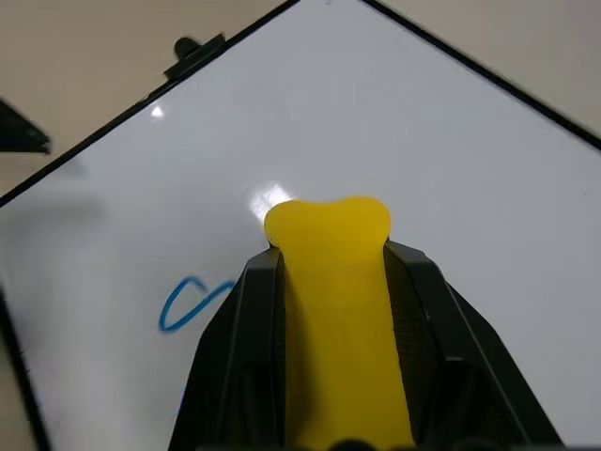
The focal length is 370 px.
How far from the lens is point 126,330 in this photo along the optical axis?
12.9 cm

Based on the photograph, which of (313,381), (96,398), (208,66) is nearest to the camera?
(313,381)

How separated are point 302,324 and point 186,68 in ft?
0.446

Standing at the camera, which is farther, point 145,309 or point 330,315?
point 145,309

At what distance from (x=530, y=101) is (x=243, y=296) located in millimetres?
139

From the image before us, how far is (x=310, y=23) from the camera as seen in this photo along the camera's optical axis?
0.564 ft

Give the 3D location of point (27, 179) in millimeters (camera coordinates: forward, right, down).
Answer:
(160, -117, -20)

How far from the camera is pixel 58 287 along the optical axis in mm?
138

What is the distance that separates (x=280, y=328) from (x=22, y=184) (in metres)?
0.150

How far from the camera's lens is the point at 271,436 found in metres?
0.064

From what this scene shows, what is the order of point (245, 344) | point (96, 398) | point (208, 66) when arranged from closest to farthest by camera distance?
point (245, 344) < point (96, 398) < point (208, 66)

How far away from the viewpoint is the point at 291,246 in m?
0.100

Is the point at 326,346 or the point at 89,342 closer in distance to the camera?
the point at 326,346

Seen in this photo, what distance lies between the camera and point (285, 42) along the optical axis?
169 millimetres

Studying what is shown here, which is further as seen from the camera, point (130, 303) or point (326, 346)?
point (130, 303)

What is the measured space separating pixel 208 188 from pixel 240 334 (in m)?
0.091

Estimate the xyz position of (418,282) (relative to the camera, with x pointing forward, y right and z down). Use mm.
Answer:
(74, 24, 11)

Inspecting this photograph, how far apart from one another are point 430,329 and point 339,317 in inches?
1.18

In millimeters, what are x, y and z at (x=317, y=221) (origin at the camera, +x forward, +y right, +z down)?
(102, 6, -1)

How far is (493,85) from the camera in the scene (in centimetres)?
14.7

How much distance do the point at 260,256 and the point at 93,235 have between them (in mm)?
87

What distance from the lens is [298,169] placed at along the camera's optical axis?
145 mm

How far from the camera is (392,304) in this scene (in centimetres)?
8.9
